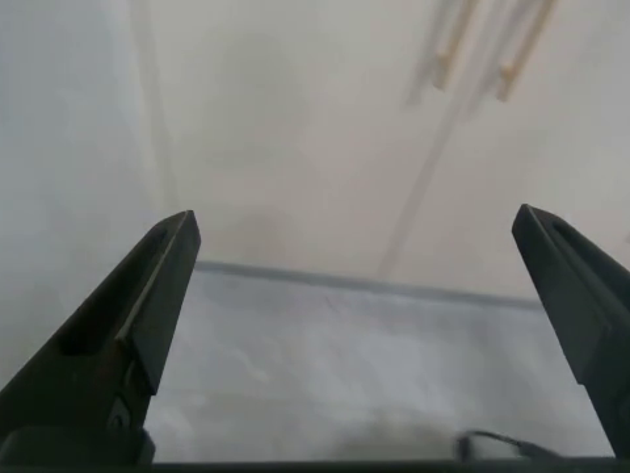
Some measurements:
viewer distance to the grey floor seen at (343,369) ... 0.852 m.
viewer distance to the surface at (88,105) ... 0.472 m.
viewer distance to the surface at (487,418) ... 0.832 m.
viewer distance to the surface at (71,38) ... 0.420 m.
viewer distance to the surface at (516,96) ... 0.540 m.
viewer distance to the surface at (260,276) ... 0.935 m.
